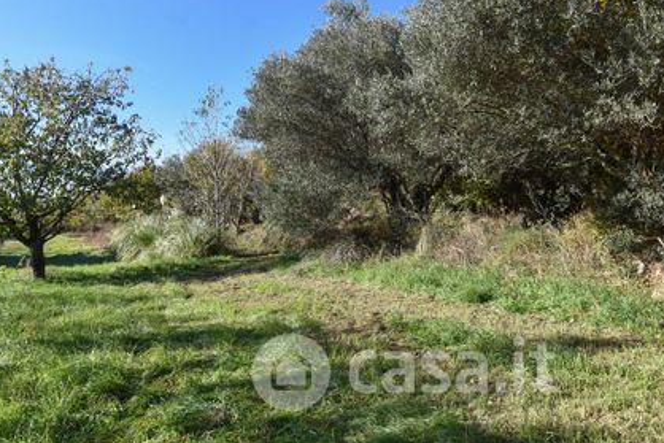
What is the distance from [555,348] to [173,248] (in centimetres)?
1224

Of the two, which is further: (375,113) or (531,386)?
(375,113)

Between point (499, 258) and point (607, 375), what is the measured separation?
14.6 feet

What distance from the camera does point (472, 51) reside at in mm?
6496

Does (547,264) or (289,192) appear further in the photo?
(289,192)

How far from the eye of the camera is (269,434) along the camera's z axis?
3036 mm

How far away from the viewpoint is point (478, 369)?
153 inches

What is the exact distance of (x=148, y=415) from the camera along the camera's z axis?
11.2 feet

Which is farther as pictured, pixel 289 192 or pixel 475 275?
pixel 289 192

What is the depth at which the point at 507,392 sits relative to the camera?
3.38m

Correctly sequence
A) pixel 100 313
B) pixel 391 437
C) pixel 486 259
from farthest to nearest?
pixel 486 259 → pixel 100 313 → pixel 391 437

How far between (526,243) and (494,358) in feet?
14.0

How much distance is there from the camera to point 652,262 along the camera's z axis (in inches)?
254

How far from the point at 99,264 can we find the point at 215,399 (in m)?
12.6

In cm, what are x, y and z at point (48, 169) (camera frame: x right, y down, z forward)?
(-606, -121, 1110)

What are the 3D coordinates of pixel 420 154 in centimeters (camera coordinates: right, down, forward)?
(207, -155, 1028)

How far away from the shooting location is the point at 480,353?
4.24 meters

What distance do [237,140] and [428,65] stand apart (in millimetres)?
9813

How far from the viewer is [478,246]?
27.9 feet

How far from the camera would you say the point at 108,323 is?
607 centimetres

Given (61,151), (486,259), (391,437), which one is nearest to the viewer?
(391,437)

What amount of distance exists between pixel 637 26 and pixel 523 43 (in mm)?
1488

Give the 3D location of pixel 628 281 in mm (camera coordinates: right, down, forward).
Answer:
(4290, 883, 6131)
